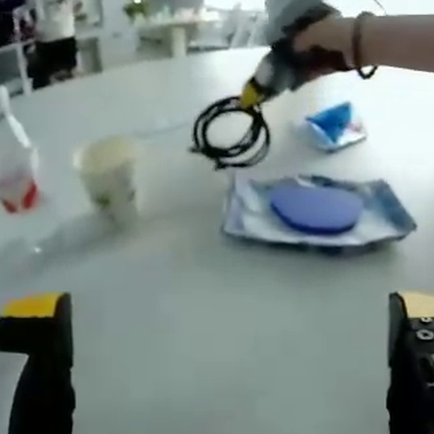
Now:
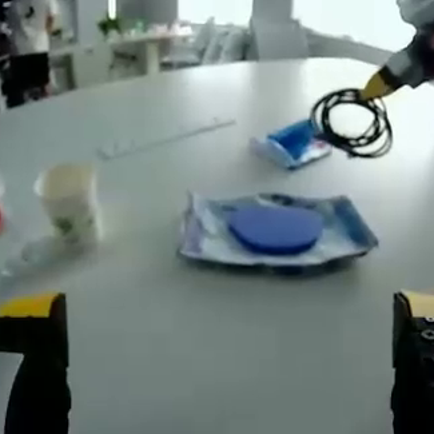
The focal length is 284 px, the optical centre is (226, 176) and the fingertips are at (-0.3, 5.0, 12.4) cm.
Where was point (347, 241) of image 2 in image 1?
[387, 223]
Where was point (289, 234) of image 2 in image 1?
[330, 215]
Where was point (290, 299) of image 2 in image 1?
[328, 279]
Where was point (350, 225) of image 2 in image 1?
[389, 208]
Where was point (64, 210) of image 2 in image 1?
[104, 184]
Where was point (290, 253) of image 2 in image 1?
[331, 233]
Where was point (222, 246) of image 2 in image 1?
[265, 224]
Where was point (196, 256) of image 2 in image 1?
[239, 234]
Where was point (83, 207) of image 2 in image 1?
[124, 182]
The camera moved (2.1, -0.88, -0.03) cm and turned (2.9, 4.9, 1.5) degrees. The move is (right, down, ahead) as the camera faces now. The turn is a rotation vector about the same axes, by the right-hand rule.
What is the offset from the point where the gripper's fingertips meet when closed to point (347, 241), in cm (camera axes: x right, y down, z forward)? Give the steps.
Same point in image 1: (387, 223)
Lens distortion: too large to triangulate
Depth by eye ≈ 28.9 cm
Right of the camera ≈ 13.4 cm
Down from the camera ≈ 7.1 cm
From the fingertips = (right, down, depth) - fingertips = (13.4, 7.1, 28.9) - (-0.3, 5.0, 12.4) = (13.7, 2.1, 16.5) cm
If I closed now, would that point be between the fingertips? no
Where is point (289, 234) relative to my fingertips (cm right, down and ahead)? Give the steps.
Same point in image 1: (330, 215)
Lens distortion: too large to triangulate
Depth by eye ≈ 29.8 cm
Right of the camera = (x - centre x) × depth / focal length = (289 - 226) × 29.8 / 284 = 6.6 cm
Down from the camera = (y - centre y) × depth / focal length = (234 - 176) × 29.8 / 284 = 6.1 cm
From the fingertips = (right, down, depth) - fingertips = (6.6, 6.1, 29.8) - (-0.3, 5.0, 12.4) = (6.9, 1.1, 17.4) cm
If I closed now, would that point be between the fingertips? no
